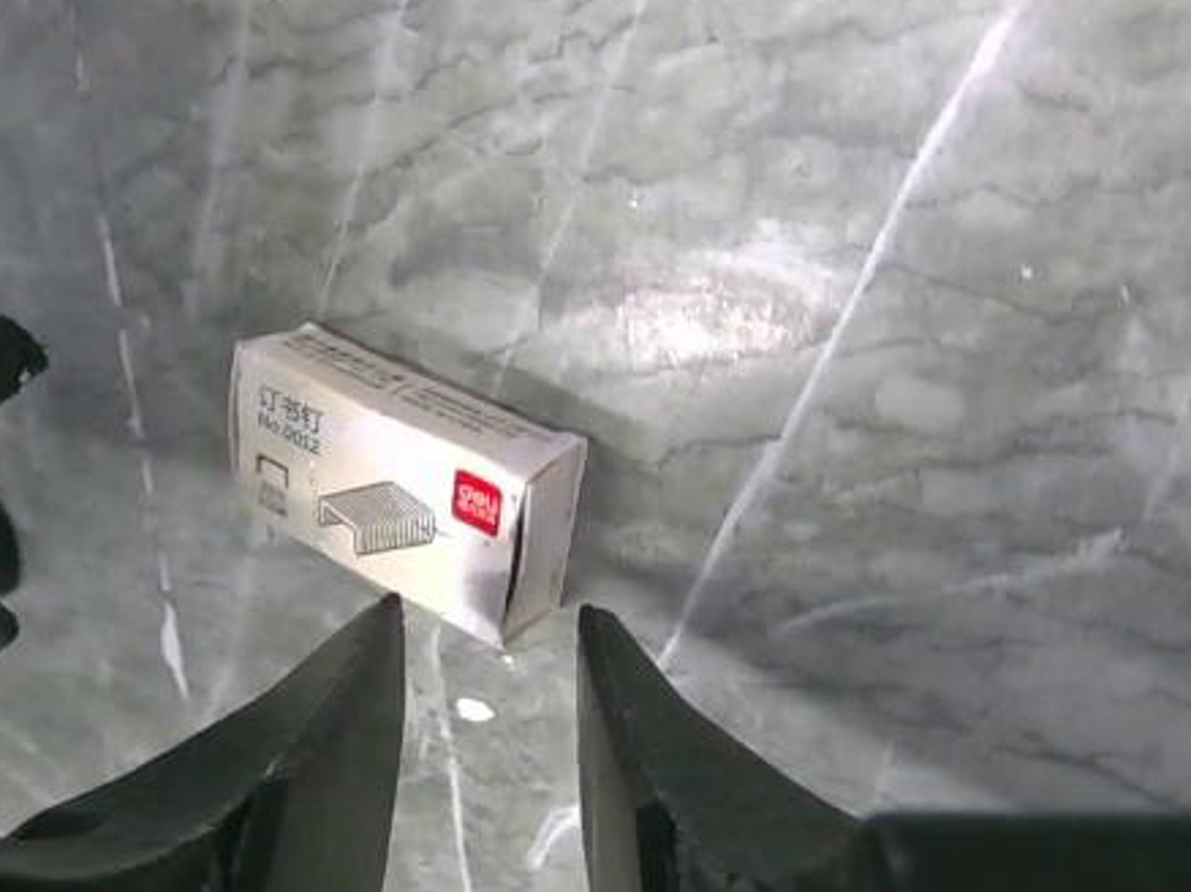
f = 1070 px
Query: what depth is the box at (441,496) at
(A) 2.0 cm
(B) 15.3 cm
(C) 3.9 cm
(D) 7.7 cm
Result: B
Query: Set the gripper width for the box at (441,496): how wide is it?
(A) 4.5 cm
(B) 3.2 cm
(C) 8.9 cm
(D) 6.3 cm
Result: B
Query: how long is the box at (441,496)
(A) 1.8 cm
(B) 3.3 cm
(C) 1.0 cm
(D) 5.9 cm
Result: D
